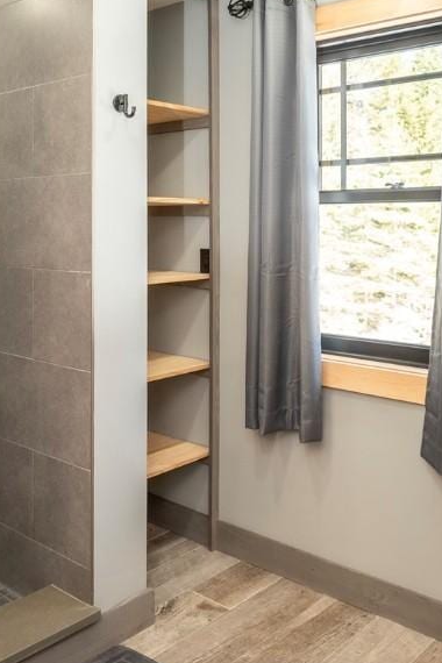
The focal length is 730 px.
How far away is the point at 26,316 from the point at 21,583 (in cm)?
101

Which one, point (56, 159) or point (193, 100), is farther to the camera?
point (193, 100)

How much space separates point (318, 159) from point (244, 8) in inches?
27.7

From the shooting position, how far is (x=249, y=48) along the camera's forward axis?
2.92 m

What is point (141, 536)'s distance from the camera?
8.82 ft

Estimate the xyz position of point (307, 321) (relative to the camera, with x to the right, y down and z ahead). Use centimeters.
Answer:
(32, -4, 271)

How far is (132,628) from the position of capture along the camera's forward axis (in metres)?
2.63

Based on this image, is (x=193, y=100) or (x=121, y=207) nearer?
(x=121, y=207)

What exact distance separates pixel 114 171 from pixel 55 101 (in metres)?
0.33

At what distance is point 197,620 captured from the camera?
2710 mm

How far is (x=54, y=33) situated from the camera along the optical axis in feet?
8.02

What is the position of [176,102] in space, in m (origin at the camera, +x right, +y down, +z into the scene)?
(-0.20, -1.02, 3.20)

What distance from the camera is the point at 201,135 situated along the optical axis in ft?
10.2

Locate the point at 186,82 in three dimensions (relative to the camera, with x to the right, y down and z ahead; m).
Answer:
(-0.15, -1.09, 3.14)

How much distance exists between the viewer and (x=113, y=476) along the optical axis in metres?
2.55

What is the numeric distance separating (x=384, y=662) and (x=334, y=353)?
1.07 m

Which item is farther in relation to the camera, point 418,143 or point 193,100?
point 193,100

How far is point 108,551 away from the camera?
2.56 meters

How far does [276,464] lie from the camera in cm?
305

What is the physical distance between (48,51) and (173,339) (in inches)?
53.9

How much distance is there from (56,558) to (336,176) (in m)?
1.75
